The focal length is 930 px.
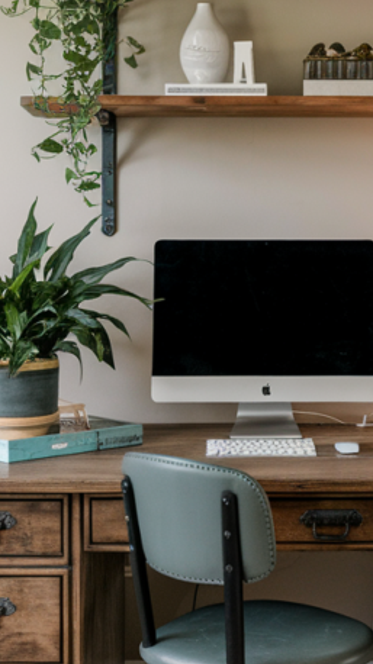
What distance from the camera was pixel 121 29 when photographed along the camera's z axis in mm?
2461

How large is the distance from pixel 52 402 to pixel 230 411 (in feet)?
1.92

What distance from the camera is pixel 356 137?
7.98 ft

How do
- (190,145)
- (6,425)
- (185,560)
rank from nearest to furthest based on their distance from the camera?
(185,560), (6,425), (190,145)

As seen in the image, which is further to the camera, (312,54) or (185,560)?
(312,54)

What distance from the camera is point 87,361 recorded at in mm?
2553

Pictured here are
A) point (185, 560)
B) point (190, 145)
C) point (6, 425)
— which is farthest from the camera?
point (190, 145)

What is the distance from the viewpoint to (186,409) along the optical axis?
253cm

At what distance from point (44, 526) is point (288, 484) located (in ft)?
1.63

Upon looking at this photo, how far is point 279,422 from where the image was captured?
232 centimetres

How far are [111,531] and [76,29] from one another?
1222mm

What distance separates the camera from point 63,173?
8.23 ft

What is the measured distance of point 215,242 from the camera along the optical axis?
2.29 meters

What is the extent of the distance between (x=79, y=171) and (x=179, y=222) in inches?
11.6

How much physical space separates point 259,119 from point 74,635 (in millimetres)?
1353

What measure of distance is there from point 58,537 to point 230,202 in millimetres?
1014

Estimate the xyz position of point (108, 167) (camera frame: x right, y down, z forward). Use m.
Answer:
(-0.21, -0.44, 2.47)

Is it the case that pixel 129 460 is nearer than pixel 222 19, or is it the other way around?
pixel 129 460

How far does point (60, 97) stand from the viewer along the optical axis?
2366 mm

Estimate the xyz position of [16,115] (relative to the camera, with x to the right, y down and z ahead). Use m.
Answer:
(-0.45, -0.58, 2.50)

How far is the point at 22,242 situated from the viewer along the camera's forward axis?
2.14 meters

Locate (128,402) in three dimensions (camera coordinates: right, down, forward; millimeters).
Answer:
(-154, 187, 2541)
